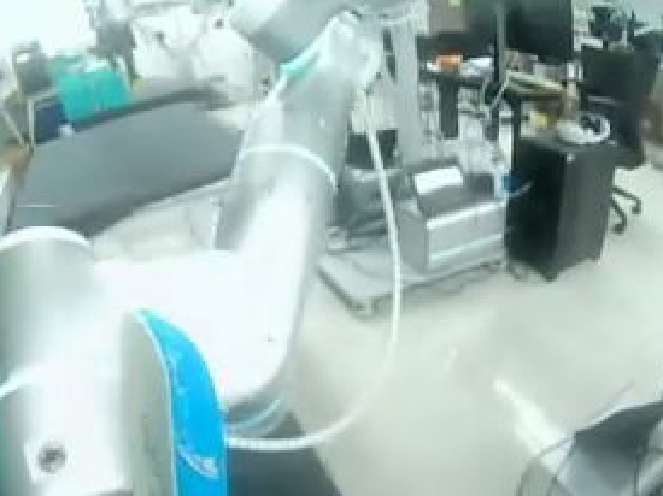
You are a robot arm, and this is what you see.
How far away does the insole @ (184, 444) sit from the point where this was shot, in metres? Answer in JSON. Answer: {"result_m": 0.09}
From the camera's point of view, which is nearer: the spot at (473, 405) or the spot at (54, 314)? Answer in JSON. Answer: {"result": "spot at (54, 314)"}
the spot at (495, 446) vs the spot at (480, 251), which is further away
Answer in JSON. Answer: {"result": "spot at (480, 251)"}
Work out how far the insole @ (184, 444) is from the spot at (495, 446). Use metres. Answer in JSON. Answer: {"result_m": 1.39}
